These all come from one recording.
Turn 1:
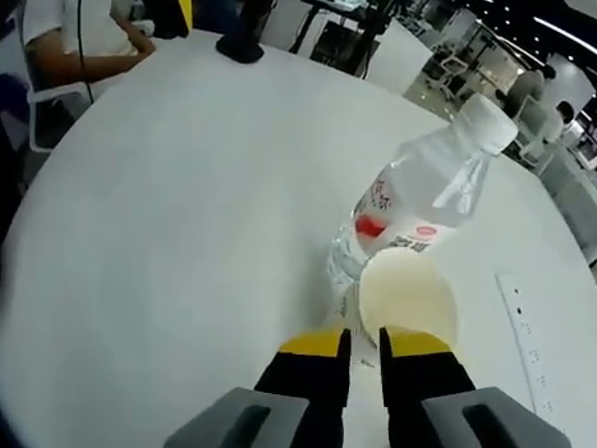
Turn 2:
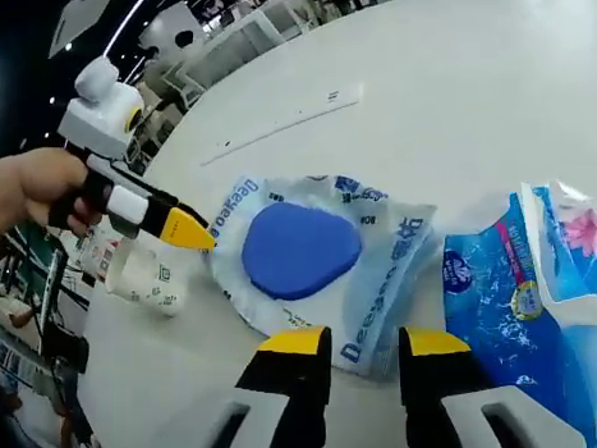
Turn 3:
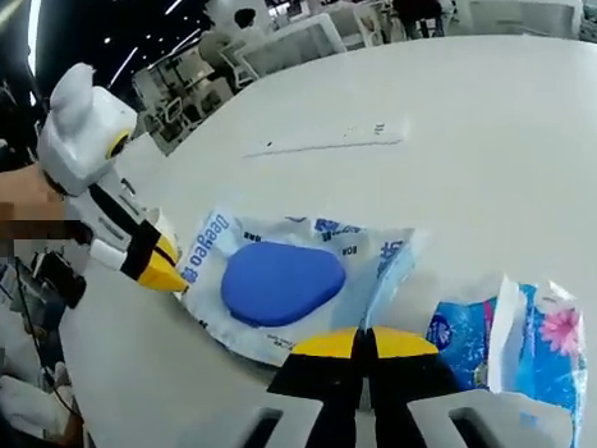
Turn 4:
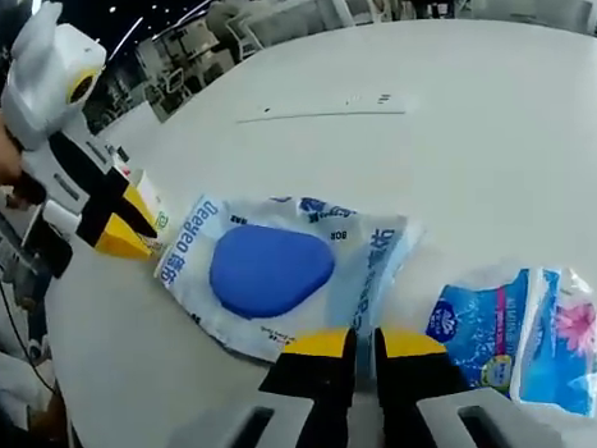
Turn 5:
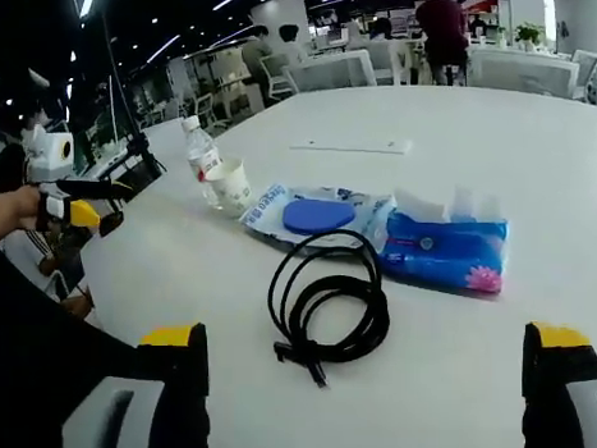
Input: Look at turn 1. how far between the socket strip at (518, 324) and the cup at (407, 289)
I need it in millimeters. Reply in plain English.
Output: I get 292mm.
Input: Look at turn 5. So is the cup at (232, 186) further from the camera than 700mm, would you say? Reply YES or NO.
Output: NO
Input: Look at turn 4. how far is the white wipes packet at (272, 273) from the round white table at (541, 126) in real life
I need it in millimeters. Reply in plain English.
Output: Just about 314mm.
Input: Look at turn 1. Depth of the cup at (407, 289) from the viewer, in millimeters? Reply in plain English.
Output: The depth is 152mm.
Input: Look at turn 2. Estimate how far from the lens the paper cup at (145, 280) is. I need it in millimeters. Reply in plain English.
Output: Roughly 244mm.
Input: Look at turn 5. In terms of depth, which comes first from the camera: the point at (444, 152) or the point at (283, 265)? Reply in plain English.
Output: The point at (283, 265), I think.
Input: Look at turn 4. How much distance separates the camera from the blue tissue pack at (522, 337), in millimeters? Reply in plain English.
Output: Roughly 86mm.
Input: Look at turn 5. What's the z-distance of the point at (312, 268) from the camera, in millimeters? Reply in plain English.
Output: Its depth is about 339mm.
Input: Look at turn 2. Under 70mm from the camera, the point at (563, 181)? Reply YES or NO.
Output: NO
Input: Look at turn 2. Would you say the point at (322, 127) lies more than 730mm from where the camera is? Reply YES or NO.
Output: NO
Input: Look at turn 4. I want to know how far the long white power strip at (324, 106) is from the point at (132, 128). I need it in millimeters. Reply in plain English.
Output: Roughly 2089mm in a straight line.
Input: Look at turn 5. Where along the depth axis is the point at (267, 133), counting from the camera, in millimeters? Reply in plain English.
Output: Close to 839mm.
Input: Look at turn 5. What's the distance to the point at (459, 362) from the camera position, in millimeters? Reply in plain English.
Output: I'd say 187mm.
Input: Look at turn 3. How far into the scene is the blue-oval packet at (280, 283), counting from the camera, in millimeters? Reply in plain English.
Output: 215mm from the camera.
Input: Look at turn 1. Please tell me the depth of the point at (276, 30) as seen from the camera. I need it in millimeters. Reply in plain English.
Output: About 1599mm.
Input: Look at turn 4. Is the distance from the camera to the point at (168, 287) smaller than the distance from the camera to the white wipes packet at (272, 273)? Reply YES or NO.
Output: NO
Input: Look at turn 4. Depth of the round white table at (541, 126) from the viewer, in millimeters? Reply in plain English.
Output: Roughly 192mm from the viewpoint.
